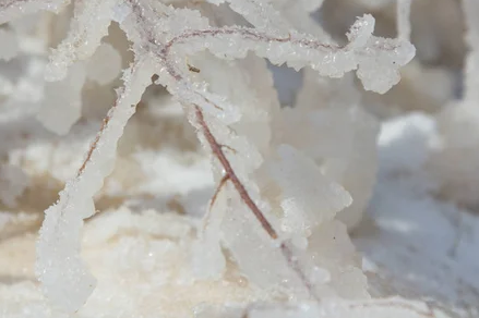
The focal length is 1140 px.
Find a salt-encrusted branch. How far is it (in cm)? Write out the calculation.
Pixel: (80, 202)
Opposite edges: (49, 297), (139, 60)
Span in the image = sqrt((139 - 49)^2 + (297 - 60)^2) = 254 px
True span: about 7.0 cm
Distance = focal length * true span / span in the image = 1140 * 7.0 / 254 = 31.4 cm
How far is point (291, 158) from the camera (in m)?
0.340
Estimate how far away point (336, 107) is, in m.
0.398
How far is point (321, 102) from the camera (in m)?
0.401
